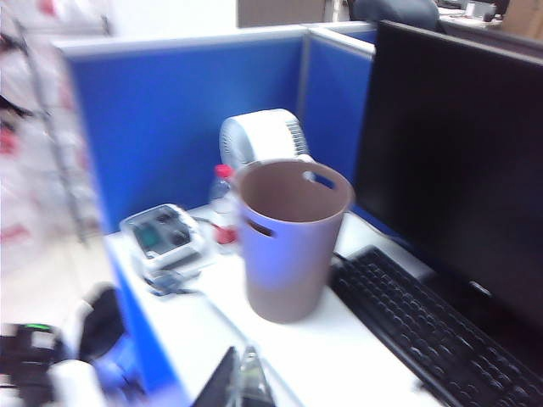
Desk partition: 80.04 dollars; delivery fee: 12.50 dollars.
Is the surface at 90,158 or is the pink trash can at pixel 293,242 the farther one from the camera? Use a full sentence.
Out of the surface at 90,158 and the pink trash can at pixel 293,242, the one further from the camera is the surface at 90,158.

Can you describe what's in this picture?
A white desk with blue partitions holds a bin, a black monitor and keyboard, a bottle, a round white device and a small grey gadget.

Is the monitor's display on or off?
It looks off

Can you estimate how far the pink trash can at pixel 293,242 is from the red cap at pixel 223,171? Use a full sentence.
A string stretched from the red cap at pixel 223,171 to the pink trash can at pixel 293,242 would measure 0.322 metres.

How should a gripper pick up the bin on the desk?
Hold it by the rim or one of its handle holes and lift it straight up without squeezing hard.

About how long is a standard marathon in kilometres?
About 42.2 kilometres

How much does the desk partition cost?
80.04 dollars

